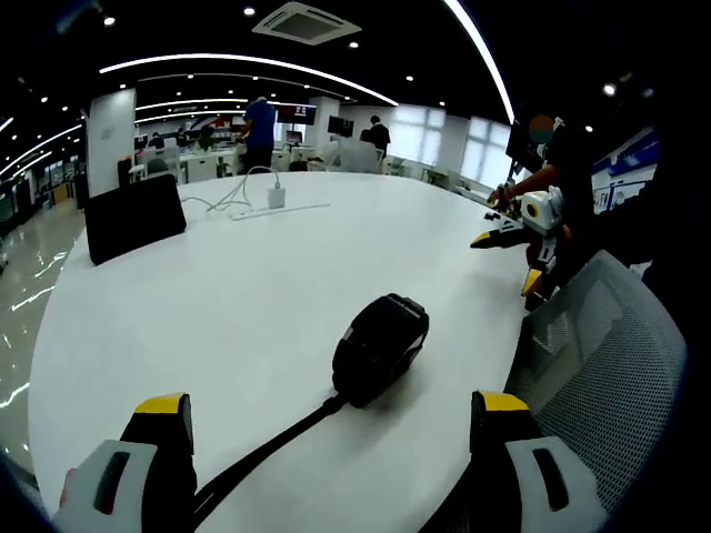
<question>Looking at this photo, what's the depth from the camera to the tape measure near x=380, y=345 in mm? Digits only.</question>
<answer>155</answer>
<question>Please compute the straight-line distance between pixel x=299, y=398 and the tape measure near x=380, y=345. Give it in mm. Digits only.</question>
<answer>87</answer>
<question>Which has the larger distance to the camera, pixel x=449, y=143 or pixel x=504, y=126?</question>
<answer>pixel x=449, y=143</answer>
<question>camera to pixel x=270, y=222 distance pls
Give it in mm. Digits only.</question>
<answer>499</answer>
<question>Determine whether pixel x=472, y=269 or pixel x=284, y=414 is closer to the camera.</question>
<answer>pixel x=284, y=414</answer>
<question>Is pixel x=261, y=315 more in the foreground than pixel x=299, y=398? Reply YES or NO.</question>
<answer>NO.</answer>
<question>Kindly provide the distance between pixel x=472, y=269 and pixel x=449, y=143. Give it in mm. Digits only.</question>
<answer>5773</answer>
